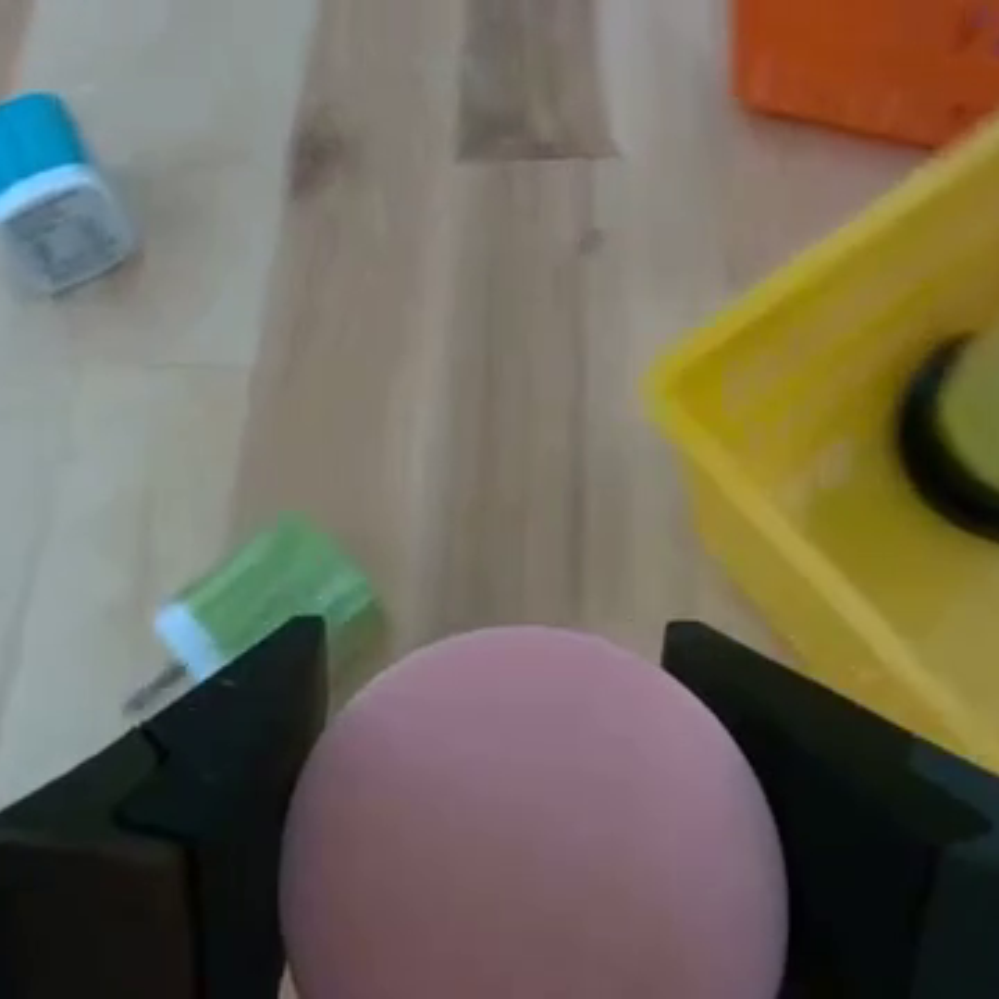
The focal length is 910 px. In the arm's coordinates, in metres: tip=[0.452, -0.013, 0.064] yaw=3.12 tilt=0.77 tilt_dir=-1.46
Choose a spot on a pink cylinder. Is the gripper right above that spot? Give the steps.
Pink cylinder: pixel (534, 806)
Going straight down, the gripper lands at: (500, 660)
Gap right in the image ≈ 0.003 m
Gap up in the image ≈ -0.020 m
Image right, in the arm's axes = (cos(yaw), sin(yaw)) = (cos(3.12), sin(3.12)) = (-1.000, 0.022)
Image up, in the arm's axes = (-sin(yaw), cos(yaw)) = (-0.022, -1.000)
Move = gap right * image right + gap up * image up = 0.003 * (-1.000, 0.022) + (-0.020) * (-0.022, -1.000) = (-0.003, 0.020) m
Target = tip + move = (0.452, -0.013) + (-0.003, 0.020) = (0.449, 0.007) m
Length of the move = sqrt((-0.003)^2 + 0.020^2) = 0.02022 m
Lined up (within 0.02 m)? 0.02022 >= 0.02, so no
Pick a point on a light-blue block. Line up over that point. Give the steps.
Light-blue block: pixel (43, 192)
Going straight down, the gripper lands at: (500, 660)
Gap right in the image ≈ -0.101 m
Gap up in the image ≈ 0.120 m
Image right, in the arm's axes = (cos(yaw), sin(yaw)) = (cos(3.12), sin(3.12)) = (-1.000, 0.022)
Image up, in the arm's axes = (-sin(yaw), cos(yaw)) = (-0.022, -1.000)
Move = gap right * image right + gap up * image up = -0.101 * (-1.000, 0.022) + 0.120 * (-0.022, -1.000) = (0.098, -0.122) m
Target = tip + move = (0.452, -0.013) + (0.098, -0.122) = (0.550, -0.135) m
Length of the move = sqrt(0.098^2 + (-0.122)^2) = 0.156 m
Lined up before moving (within 0.02 m)? 0.156 >= 0.02, so no
